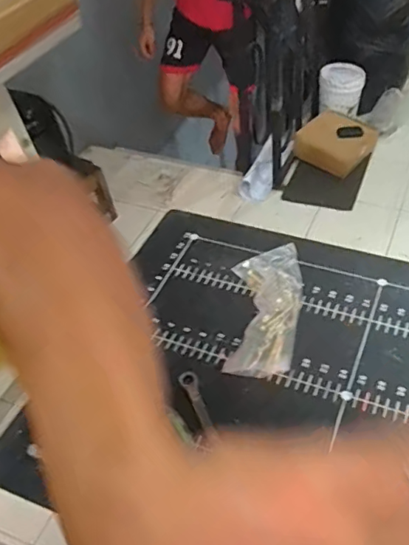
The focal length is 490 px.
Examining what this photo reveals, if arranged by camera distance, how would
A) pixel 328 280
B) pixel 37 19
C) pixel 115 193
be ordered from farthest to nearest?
1. pixel 115 193
2. pixel 37 19
3. pixel 328 280

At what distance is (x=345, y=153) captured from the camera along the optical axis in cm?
215.7

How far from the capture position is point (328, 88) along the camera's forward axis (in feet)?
7.44

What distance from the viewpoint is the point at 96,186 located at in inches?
76.41

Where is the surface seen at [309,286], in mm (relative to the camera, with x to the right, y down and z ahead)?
(126, 18, 566)

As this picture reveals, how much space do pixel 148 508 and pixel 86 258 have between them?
13.5cm

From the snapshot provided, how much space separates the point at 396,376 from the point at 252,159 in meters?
1.82

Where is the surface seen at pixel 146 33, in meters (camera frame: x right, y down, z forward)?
(-0.236, -1.028, 2.254)

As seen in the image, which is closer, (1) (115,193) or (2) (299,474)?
(2) (299,474)

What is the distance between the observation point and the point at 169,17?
221.1 centimetres

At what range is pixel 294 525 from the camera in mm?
147

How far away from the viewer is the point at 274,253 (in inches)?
23.20

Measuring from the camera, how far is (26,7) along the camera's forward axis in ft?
3.08

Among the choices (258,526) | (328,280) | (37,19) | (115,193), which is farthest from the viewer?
(115,193)

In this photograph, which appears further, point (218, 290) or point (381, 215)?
point (381, 215)

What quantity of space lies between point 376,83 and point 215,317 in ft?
7.15

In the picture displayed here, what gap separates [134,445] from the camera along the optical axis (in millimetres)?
161

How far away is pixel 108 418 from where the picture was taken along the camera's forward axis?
172mm

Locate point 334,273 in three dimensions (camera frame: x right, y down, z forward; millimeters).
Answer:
(158, 2, 575)

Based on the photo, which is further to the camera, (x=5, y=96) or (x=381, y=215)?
(x=381, y=215)

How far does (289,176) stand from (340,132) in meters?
0.32

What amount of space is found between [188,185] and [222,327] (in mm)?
1797

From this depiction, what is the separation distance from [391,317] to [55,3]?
84.8cm
